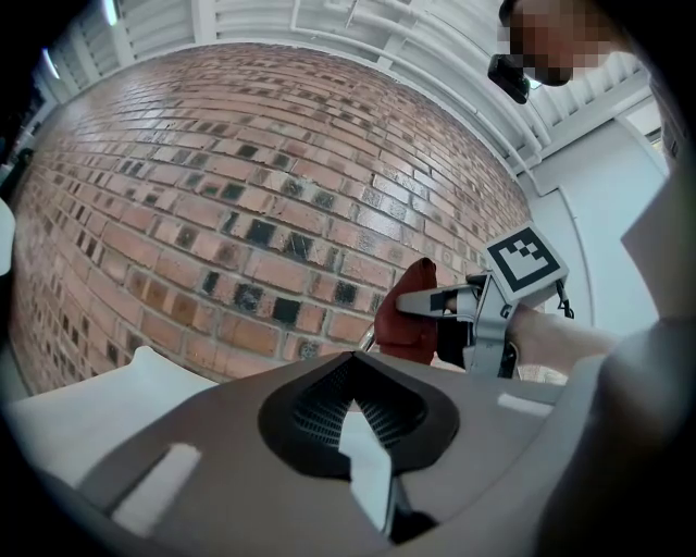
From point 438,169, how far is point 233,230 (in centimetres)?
67.4

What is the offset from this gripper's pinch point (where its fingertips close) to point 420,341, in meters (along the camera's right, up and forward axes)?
(0.080, -0.026, 0.074)

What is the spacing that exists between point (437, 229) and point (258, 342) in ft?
1.703

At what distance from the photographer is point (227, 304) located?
249 mm

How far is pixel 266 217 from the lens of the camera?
29.4 cm

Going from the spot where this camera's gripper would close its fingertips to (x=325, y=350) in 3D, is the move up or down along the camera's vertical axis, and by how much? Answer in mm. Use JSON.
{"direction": "down", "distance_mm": 86}

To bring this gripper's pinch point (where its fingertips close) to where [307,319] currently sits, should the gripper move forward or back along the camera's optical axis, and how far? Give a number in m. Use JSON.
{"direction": "forward", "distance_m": 0.179}

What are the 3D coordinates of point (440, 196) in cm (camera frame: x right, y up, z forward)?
(30.4, 26.4, 46.7)

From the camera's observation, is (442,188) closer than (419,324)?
No

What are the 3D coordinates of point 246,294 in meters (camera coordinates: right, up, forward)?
(-0.180, -0.032, 0.262)

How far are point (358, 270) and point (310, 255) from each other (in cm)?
10.1

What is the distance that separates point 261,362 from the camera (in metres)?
0.251

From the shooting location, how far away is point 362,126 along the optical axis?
1.377ft

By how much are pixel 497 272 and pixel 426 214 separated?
0.371 metres

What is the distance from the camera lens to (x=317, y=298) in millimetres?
301

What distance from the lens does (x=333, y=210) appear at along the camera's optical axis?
34.0cm

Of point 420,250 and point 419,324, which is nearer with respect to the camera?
point 419,324

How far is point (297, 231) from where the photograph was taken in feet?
1.015

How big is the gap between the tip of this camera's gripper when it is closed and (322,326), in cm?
19.8

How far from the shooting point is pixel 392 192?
0.400 meters

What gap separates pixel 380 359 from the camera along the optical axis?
94mm

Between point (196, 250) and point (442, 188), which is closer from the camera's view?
point (196, 250)

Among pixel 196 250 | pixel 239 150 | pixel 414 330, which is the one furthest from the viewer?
pixel 239 150

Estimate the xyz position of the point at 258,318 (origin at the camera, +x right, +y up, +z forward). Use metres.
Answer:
(-0.158, -0.074, 0.263)

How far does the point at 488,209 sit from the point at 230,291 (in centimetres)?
96.9

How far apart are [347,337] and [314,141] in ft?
1.585

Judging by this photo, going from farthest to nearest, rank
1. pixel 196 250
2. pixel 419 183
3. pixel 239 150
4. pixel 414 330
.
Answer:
pixel 419 183, pixel 239 150, pixel 196 250, pixel 414 330
